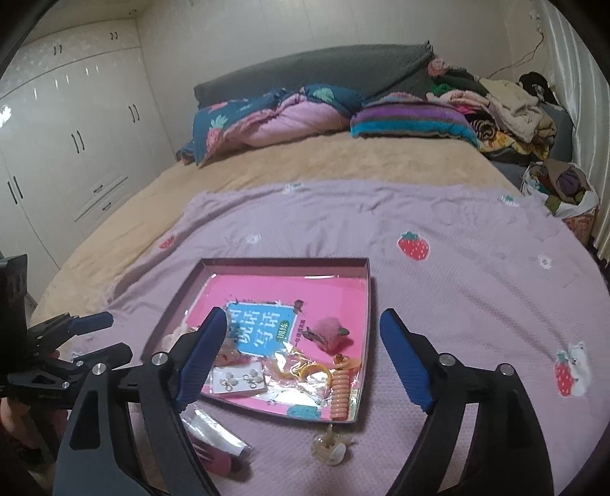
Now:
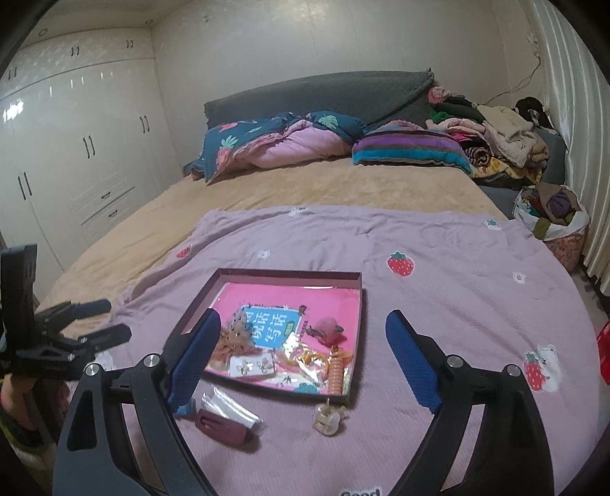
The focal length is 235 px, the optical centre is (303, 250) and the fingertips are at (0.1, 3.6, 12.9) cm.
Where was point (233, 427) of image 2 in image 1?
[218, 455]
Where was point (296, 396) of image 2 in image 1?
[292, 420]
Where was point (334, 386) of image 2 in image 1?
[338, 406]
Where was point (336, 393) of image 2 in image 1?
[341, 416]
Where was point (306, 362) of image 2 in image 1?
[303, 375]
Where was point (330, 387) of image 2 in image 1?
[333, 407]
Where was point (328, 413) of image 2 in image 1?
[331, 444]
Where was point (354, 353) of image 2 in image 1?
[363, 361]
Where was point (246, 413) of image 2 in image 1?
[232, 437]
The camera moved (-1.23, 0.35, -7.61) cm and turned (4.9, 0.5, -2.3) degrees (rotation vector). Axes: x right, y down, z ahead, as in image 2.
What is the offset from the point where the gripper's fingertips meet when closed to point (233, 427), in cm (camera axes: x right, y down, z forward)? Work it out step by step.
Match in image 1: (218, 455)
Lens distortion: too large to triangulate
Estimated depth: about 20.9 cm
Right of the camera: about -8.2 cm
Down from the camera: about 20.9 cm
From the fingertips = (right, down, depth) - fingertips = (-8.2, 20.9, 20.9) - (0.1, 3.6, 12.9) = (-8.3, 17.3, 8.0) cm
Between the fingers? no
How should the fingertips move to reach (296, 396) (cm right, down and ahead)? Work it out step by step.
Match in image 1: (292, 420)
Lens distortion: too large to triangulate
Estimated depth: about 25.6 cm
Right of the camera: about -0.8 cm
Down from the camera: about 18.6 cm
From the fingertips = (right, down, depth) - fingertips = (-0.8, 18.6, 25.6) - (0.1, 3.6, 12.9) = (-0.9, 15.0, 12.7) cm
Between the fingers? no
